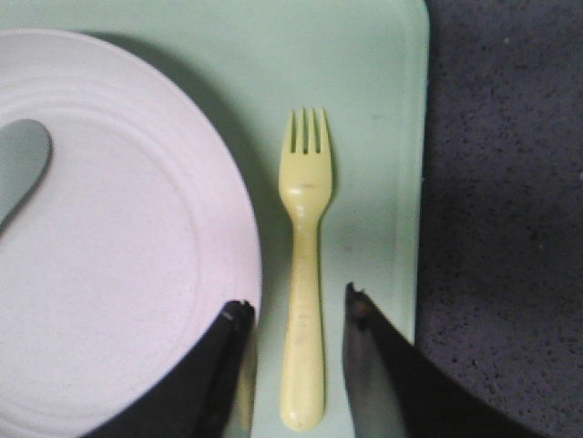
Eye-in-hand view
Prompt: The spot at (572, 116) — depth? Round it.
Response: 0.21 meters

Prompt: Is it the spot at (389, 365) or the spot at (264, 187) that's farther from the camera?
Response: The spot at (264, 187)

Prompt: Camera-to-spot at (485, 377) range? Round it.
Response: 0.22 meters

Prompt: I want to know how far the spot at (244, 342) is from the camera. Round it.
Response: 0.09 meters

Prompt: camera to the spot at (432, 353) distance pls
Round it.
Response: 0.22 meters

Prompt: What's the distance from my viewpoint to the spot at (301, 46)? Round it.
Response: 0.23 meters

